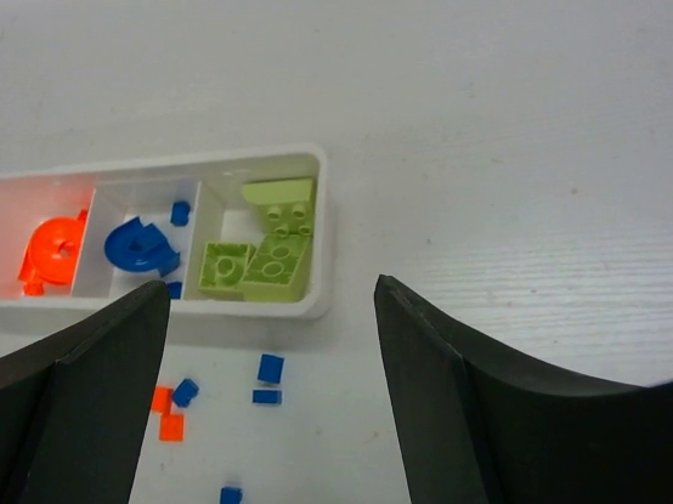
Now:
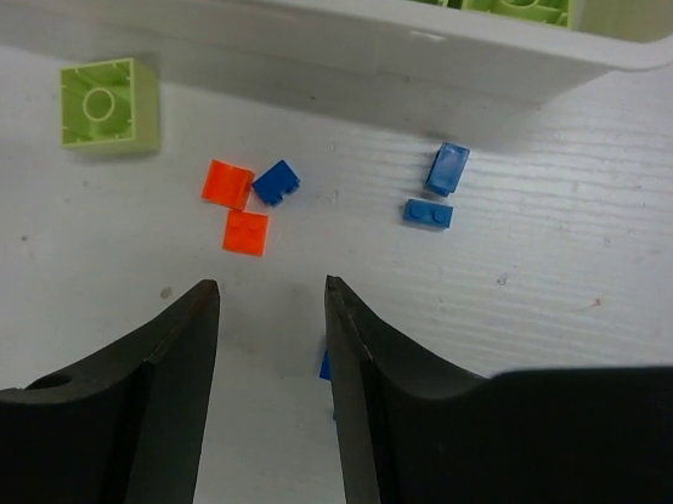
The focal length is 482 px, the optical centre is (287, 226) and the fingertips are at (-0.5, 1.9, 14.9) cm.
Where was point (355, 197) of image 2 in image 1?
[230, 393]
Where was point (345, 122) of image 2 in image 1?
[220, 348]
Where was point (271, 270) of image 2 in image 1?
[189, 449]
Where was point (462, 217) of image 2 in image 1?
[290, 395]
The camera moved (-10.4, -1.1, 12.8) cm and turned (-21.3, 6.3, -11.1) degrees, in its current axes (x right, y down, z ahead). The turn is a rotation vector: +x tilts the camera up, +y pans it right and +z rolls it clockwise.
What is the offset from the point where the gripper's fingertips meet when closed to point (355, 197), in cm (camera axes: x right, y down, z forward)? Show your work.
Match in image 1: (230, 393)
Lens distortion: small
Corrected for the turn = (230, 393) rotated by (21.3, -6.3, 11.1) degrees = (166, 191)
Disparity in x = 166 - 355 = -189 px
Pixels from centre = 166 - 287 = -121 px
Depth = (focal length · move right - pixels from centre · move ahead) / disparity = (482 · (-10.4) - (-121) · 12.8) / (-189) = (-5012.8 - (-1548.8)) / (-189) = -3464 / (-189) = 18.3 cm
Right of the camera = (x - centre x) · depth / focal length = (355 - 287) · 18.3 / 482 = 2.6 cm
Down from the camera = (y - centre y) · depth / focal length = (197 - 226) · 18.3 / 482 = -1.1 cm
Offset = (right, down, depth) - fingertips = (2.6, -1.1, 18.3) - (-0.5, 1.9, 14.9) = (3.1, -3.0, 3.4) cm
Would closing now pinch that exact spot? no
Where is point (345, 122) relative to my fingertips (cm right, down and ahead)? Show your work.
Match in image 1: (220, 348)
Lens distortion: small
Corrected for the turn = (220, 348) rotated by (21.3, -6.3, 11.1) degrees = (161, 147)
Disparity in x = 161 - 345 = -184 px
Pixels from centre = 161 - 287 = -126 px
Depth = (focal length · move right - pixels from centre · move ahead) / disparity = (482 · (-10.4) - (-126) · 12.8) / (-184) = (-5012.8 - (-1612.8)) / (-184) = -3400 / (-184) = 18.5 cm
Right of the camera = (x - centre x) · depth / focal length = (345 - 287) · 18.5 / 482 = 2.2 cm
Down from the camera = (y - centre y) · depth / focal length = (122 - 226) · 18.5 / 482 = -4.0 cm
Offset = (right, down, depth) - fingertips = (2.2, -4.0, 18.5) - (-0.5, 1.9, 14.9) = (2.7, -5.9, 3.6) cm
Would closing now pinch that exact spot? no
